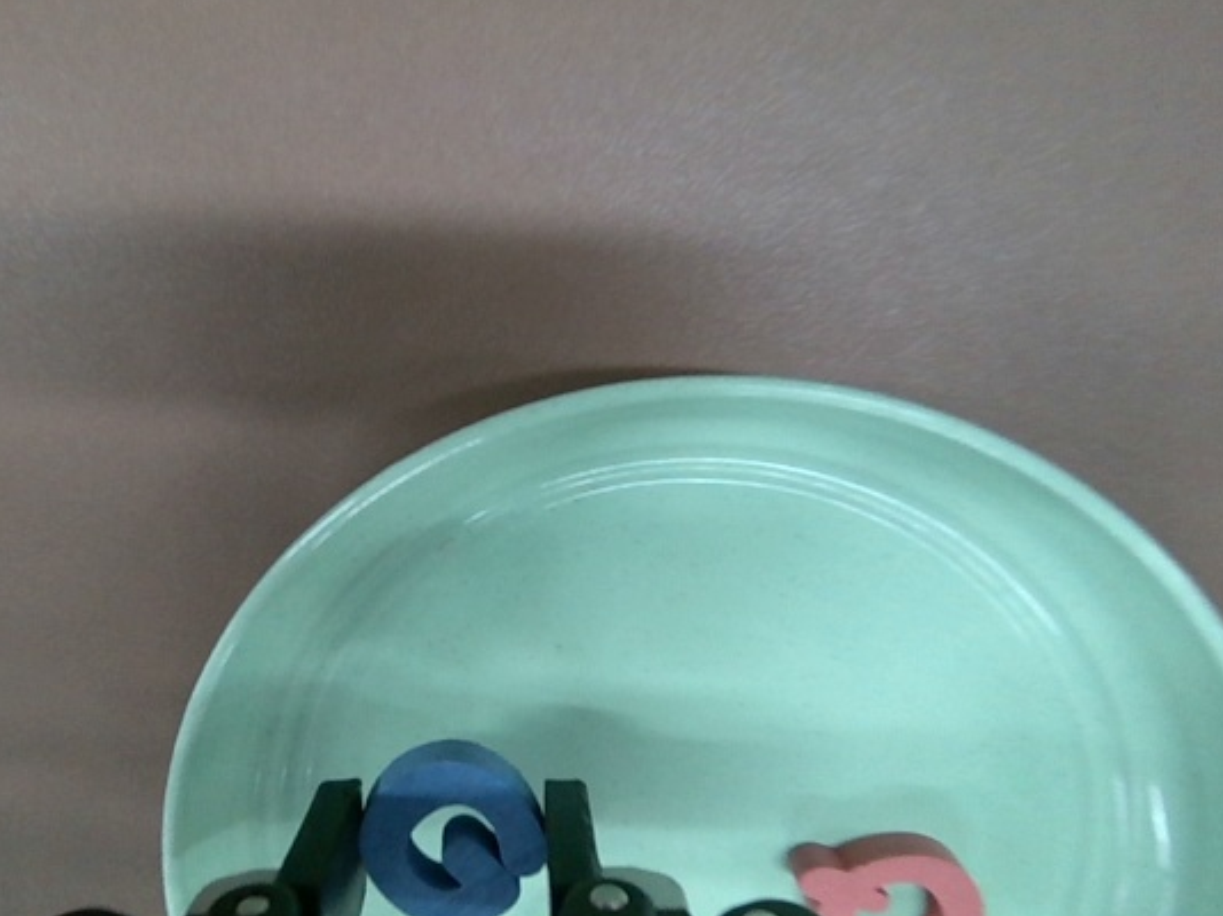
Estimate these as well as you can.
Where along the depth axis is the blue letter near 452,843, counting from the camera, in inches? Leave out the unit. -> 5.8
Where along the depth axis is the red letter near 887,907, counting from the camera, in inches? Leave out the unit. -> 6.9
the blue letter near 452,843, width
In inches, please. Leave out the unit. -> 1.2
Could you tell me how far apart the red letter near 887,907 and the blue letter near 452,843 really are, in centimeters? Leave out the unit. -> 9.1
